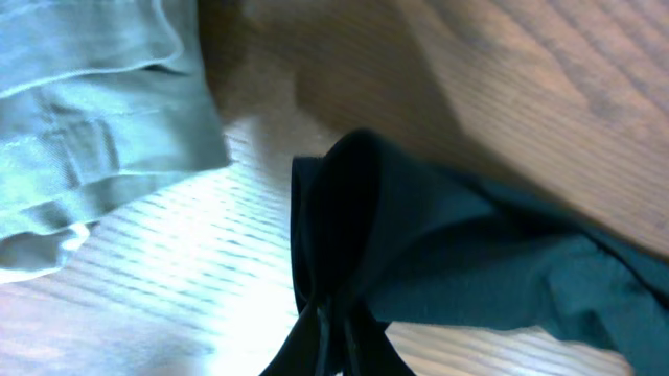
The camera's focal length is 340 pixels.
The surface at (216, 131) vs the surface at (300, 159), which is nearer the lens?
The surface at (216, 131)

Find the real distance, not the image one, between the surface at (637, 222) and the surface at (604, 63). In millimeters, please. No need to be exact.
103 mm

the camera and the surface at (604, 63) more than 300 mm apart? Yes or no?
No

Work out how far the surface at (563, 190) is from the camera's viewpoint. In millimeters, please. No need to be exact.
187 mm

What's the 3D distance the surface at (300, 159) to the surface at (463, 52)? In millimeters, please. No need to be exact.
89 mm

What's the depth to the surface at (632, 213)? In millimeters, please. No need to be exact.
201 mm

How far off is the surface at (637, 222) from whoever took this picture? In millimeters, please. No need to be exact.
204 mm

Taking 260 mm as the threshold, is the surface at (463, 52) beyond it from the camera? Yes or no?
No

